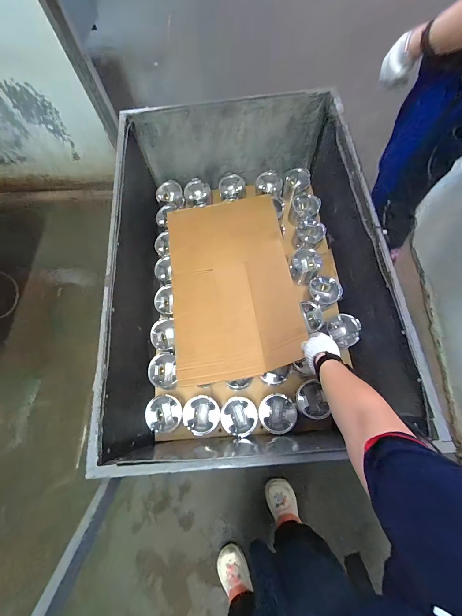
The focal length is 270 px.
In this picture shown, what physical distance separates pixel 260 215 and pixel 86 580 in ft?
5.113

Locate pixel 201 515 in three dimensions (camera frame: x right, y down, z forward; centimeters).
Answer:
(-12.1, 84.8, 110.5)

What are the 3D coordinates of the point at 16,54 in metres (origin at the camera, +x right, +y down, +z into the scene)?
(-0.866, -1.023, 1.095)

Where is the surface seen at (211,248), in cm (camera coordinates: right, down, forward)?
(-7.7, -23.4, 106.1)

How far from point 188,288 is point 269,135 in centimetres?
68.1

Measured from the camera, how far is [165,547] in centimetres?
106.7

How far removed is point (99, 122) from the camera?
1.301 metres

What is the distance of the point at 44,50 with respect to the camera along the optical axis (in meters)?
1.076

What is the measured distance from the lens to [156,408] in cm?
86.6

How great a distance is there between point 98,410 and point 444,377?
1357mm

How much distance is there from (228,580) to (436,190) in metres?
1.773

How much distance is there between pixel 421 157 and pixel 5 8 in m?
1.516

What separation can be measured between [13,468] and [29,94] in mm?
1891

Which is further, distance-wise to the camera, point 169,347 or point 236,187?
point 236,187

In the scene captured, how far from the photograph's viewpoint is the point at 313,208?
3.711 feet

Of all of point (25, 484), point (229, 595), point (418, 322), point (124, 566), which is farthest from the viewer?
point (25, 484)

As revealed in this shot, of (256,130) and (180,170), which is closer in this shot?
(256,130)

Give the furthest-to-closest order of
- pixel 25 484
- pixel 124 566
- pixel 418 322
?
pixel 25 484, pixel 418 322, pixel 124 566

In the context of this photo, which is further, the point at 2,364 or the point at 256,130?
the point at 2,364

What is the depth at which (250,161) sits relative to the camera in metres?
1.144

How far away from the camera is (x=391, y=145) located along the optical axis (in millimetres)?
1020

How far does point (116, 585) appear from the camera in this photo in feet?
3.388

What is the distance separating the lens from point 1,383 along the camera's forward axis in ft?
4.974
